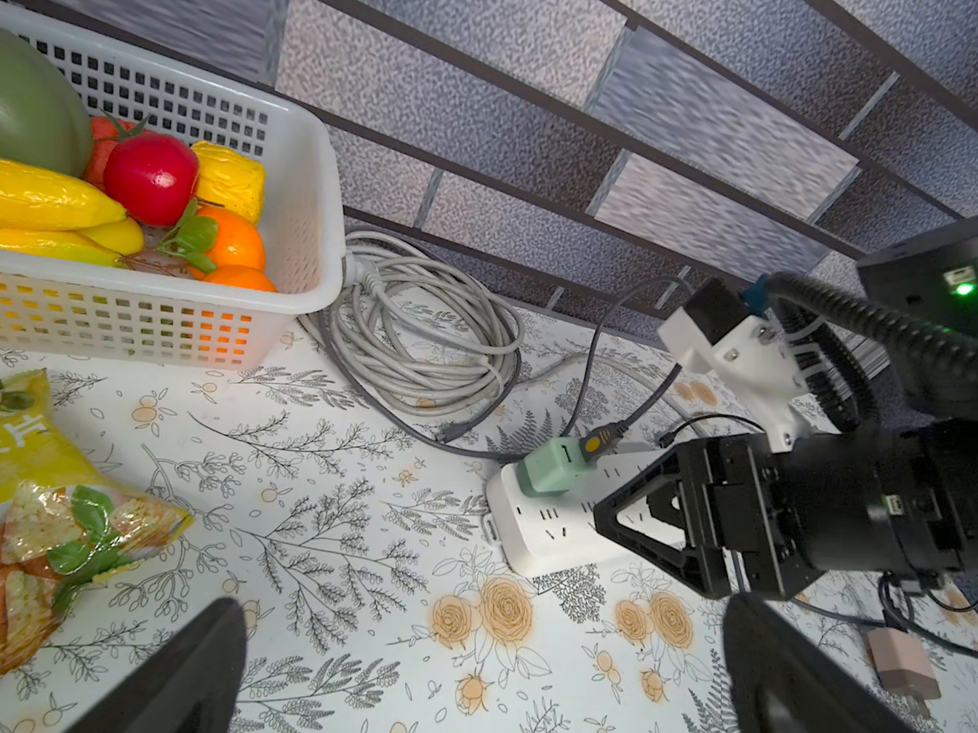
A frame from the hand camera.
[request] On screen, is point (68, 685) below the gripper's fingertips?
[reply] yes
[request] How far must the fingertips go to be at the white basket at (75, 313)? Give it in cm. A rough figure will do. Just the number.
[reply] 30
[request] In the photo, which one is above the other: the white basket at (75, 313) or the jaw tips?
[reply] the white basket at (75, 313)
